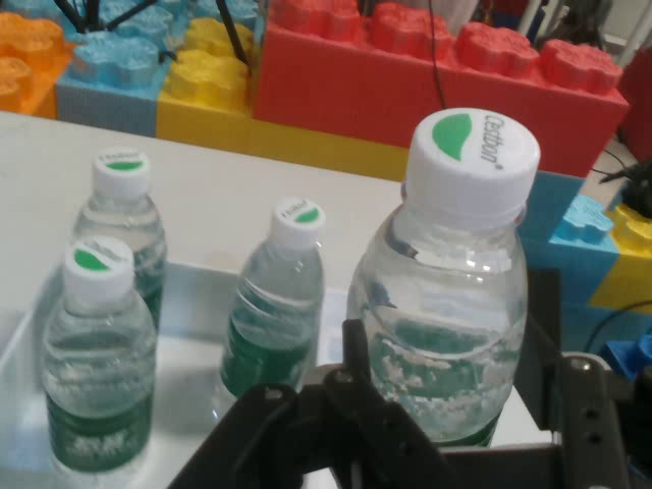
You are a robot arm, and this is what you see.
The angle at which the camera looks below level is 39 deg.
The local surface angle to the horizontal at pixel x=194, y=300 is 89 deg.
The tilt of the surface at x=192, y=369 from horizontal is 1 deg.
